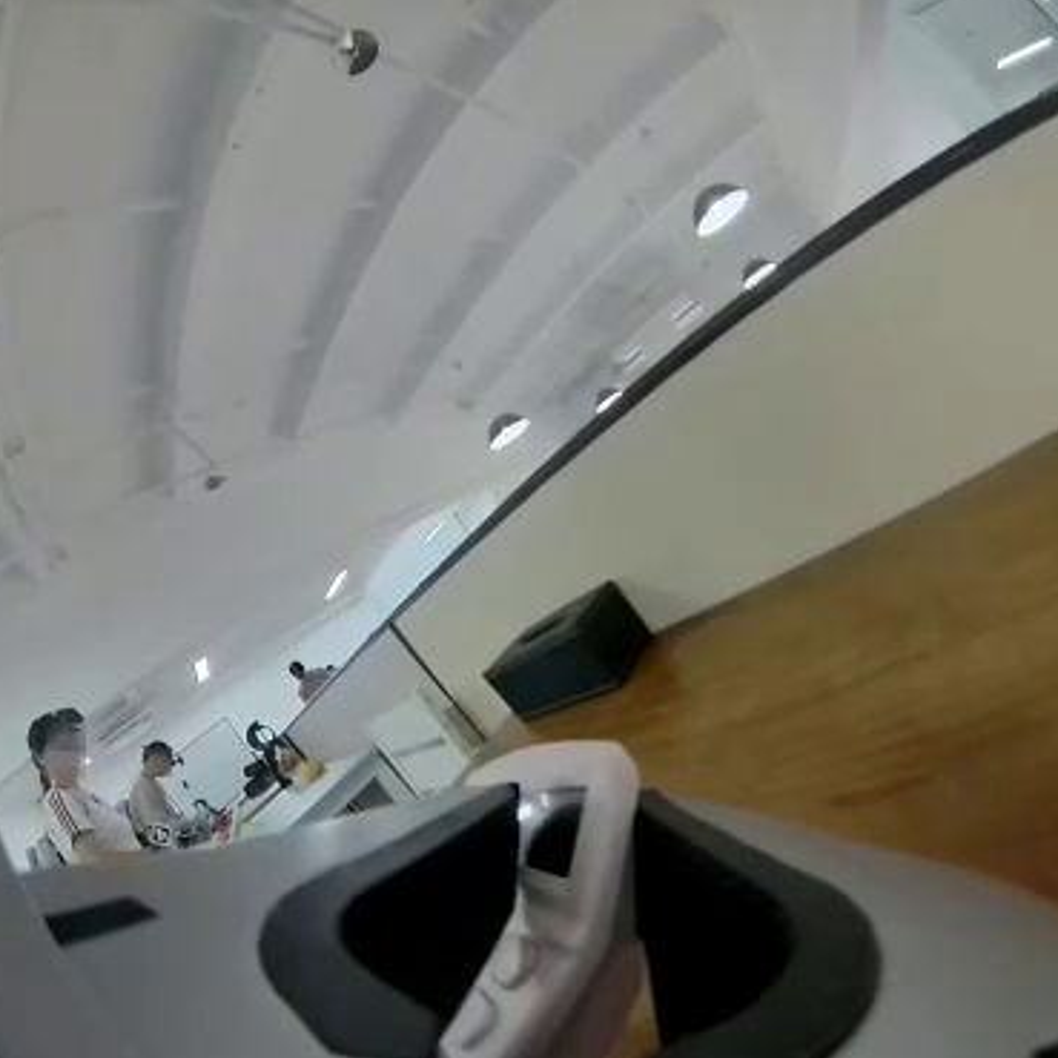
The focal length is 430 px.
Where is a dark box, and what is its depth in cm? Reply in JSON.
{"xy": [569, 643], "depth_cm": 50.0}
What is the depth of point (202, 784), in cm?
338.6
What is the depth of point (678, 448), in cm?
46.3
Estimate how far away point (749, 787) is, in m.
0.243
